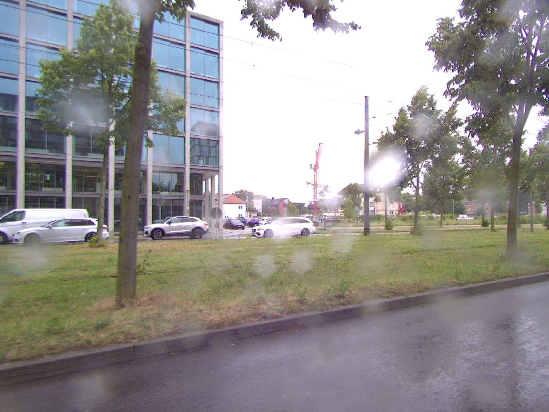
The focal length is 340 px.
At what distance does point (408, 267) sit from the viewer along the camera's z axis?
8211mm

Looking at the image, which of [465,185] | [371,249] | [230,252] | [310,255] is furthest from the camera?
[465,185]

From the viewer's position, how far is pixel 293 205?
6310 centimetres

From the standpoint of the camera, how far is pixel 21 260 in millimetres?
9802

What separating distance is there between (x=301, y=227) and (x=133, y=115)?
19904 mm

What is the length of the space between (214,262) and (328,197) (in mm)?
27239

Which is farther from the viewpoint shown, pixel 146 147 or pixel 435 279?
pixel 146 147

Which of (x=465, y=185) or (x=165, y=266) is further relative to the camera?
(x=465, y=185)

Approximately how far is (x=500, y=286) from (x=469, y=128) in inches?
203

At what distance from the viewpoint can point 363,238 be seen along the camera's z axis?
1755cm

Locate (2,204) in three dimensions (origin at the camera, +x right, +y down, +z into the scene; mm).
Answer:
(-25857, -176, 32992)

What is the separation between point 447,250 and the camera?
39.0 ft

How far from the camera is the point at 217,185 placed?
136ft

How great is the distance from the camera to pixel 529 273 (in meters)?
7.17

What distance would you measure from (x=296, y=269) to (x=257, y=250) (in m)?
4.45

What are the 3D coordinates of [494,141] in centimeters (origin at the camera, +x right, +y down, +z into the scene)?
(1860, -519, 2809)

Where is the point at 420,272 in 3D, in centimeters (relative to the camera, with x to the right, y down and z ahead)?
(310, 136, 706)

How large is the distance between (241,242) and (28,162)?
30.6m

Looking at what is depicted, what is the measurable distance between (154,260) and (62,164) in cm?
3208

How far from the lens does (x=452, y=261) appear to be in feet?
29.3

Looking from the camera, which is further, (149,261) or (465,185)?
(465,185)

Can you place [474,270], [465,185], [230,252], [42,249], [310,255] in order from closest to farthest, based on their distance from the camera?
[474,270]
[310,255]
[230,252]
[42,249]
[465,185]

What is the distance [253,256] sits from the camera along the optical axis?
33.8 ft
